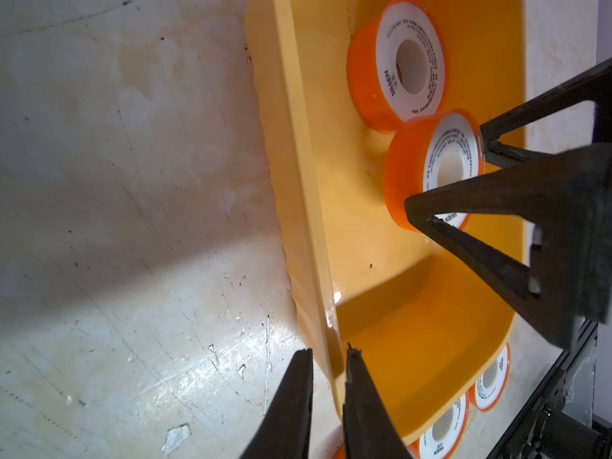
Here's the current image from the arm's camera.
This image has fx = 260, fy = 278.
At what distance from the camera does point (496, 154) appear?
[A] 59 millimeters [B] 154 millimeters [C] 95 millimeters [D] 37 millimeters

B

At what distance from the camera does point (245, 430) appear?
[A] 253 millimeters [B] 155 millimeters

B

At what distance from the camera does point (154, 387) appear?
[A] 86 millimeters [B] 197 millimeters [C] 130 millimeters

C

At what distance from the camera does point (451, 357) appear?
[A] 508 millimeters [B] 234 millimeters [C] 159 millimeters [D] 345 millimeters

C

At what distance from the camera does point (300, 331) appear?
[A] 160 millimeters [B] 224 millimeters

A

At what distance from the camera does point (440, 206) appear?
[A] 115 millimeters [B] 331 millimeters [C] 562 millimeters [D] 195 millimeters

A

